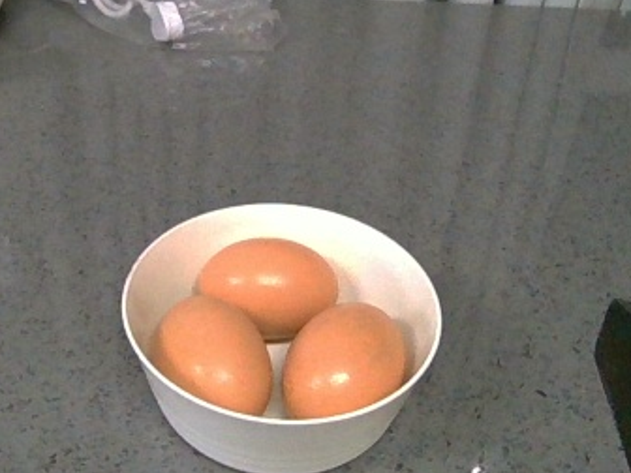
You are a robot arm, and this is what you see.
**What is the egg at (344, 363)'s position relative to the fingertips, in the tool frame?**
right 33mm / down 119mm / forward 108mm

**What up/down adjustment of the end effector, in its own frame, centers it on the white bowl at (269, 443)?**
down 140mm

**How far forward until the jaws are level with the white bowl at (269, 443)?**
92mm

